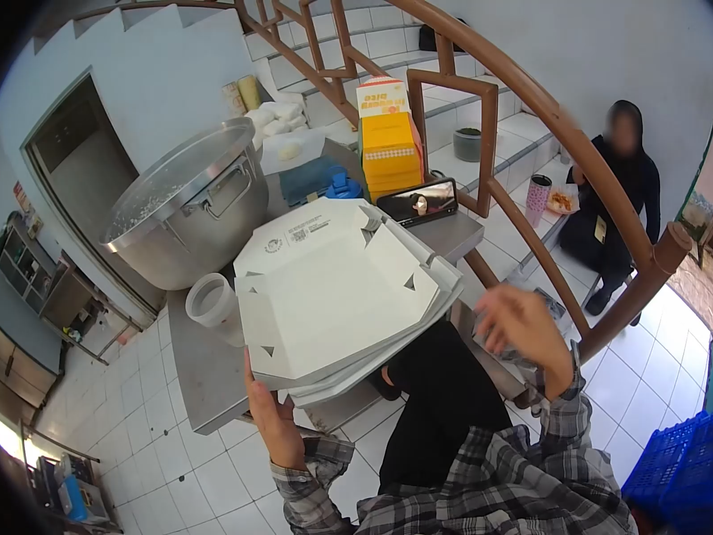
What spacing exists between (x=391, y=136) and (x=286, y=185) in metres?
0.418

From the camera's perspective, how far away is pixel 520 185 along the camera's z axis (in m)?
1.026

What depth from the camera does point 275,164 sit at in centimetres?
93.0

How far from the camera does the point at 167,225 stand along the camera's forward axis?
38.9 cm

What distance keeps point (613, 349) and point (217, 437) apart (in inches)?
81.66

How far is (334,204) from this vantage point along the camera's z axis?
21.07 inches

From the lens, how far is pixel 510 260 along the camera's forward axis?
0.856 m

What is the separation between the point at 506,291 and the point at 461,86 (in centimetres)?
39.4

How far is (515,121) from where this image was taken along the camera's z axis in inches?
45.47

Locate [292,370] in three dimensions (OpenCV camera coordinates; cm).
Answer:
(-8.0, 12.4, 31.0)

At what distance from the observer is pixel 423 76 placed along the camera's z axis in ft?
1.550

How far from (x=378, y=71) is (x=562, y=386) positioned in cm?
77.7

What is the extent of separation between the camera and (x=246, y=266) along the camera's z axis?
1.576 ft

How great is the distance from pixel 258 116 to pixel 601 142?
5.067 feet

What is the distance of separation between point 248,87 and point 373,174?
3.985 feet

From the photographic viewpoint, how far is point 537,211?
87.5 cm

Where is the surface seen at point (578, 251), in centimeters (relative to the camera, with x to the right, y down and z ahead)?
(102.3, -7.4, 95.7)

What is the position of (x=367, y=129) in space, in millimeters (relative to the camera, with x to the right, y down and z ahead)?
(16, -253, 459)
